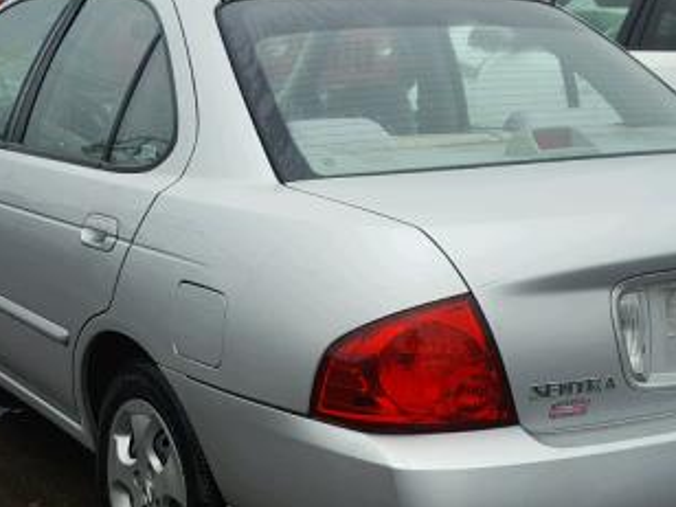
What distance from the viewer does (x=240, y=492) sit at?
299 cm

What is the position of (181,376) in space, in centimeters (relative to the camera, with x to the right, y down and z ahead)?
(-35, 27, 311)

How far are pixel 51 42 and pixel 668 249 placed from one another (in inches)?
85.1

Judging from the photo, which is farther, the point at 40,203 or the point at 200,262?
the point at 40,203

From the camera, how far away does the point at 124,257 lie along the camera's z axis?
3.36 m

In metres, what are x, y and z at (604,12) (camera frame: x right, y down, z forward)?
(1.41, -1.27, 7.44)

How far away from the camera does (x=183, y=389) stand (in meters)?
3.11

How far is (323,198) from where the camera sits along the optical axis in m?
2.99

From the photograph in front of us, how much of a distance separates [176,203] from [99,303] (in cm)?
39

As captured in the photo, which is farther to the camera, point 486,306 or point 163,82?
point 163,82

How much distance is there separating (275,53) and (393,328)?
106 cm

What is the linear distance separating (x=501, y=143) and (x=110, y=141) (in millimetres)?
1031

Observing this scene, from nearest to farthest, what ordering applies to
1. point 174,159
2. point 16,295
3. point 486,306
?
point 486,306 → point 174,159 → point 16,295

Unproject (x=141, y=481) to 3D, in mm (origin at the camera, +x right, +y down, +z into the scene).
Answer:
(-488, 567, 3460)

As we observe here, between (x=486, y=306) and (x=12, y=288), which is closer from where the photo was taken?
(x=486, y=306)

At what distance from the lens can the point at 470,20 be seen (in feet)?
12.8

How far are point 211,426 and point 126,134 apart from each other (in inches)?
38.1

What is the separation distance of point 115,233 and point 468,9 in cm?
122

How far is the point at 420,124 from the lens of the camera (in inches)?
136

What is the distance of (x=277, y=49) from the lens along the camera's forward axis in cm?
349

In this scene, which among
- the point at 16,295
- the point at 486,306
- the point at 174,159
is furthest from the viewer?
the point at 16,295

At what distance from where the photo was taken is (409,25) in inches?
148

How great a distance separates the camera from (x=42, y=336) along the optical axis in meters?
3.86
